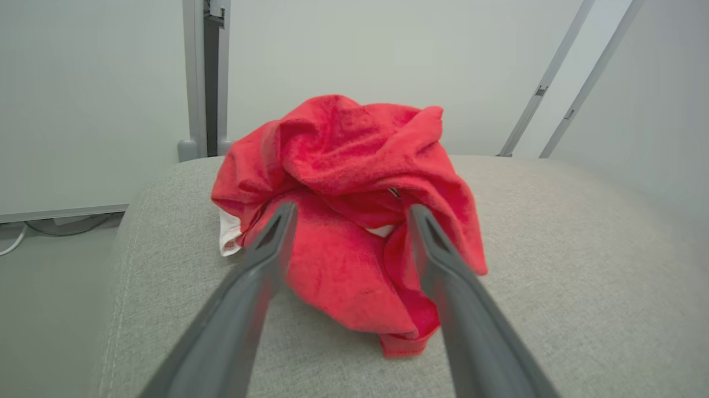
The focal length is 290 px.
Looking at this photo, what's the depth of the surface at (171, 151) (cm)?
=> About 61.0 centimetres from the camera.
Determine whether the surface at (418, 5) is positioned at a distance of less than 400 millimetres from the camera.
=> No
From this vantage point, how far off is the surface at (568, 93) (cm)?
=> Estimated at 97.5 centimetres.
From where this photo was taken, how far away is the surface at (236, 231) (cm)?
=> About 21.7 centimetres.
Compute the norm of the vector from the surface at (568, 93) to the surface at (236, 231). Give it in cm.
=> It's about 119.9 centimetres.
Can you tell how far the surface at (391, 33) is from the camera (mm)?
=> Around 663 millimetres.
